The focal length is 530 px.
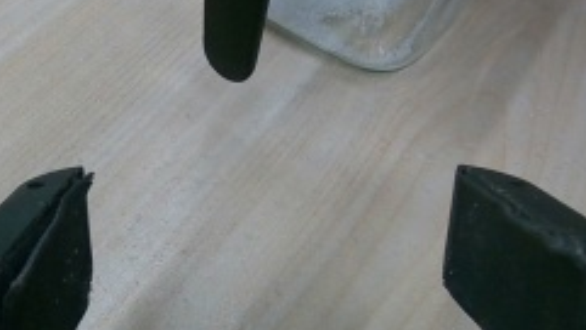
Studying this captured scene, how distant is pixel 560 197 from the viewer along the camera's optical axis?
0.154 metres

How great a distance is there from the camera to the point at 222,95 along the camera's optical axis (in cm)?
15.8

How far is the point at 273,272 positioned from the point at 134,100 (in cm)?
6.6

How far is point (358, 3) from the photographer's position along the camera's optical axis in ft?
0.602

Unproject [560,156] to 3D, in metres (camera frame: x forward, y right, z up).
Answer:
(0.161, 0.076, 0.003)

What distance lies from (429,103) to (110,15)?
0.106m

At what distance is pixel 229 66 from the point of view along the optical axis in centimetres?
13.7

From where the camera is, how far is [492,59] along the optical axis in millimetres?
177

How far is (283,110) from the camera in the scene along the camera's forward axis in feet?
0.519

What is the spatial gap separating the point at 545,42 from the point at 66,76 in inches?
6.11

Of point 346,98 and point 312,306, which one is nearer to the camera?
point 312,306

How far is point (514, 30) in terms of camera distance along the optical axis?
0.185 m

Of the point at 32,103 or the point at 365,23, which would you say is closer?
the point at 32,103

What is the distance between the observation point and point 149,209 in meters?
0.137

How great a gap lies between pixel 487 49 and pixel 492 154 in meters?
0.041

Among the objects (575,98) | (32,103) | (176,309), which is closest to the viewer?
(176,309)

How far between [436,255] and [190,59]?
92 mm

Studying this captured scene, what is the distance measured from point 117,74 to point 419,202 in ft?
0.316

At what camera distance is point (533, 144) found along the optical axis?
162 millimetres

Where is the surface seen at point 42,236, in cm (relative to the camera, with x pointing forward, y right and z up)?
(7.2, -3.6, -1.0)

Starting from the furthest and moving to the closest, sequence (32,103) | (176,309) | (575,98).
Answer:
(575,98)
(32,103)
(176,309)

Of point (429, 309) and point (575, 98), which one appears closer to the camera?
point (429, 309)

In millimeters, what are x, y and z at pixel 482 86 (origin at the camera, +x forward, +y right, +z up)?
(171, 58, 25)
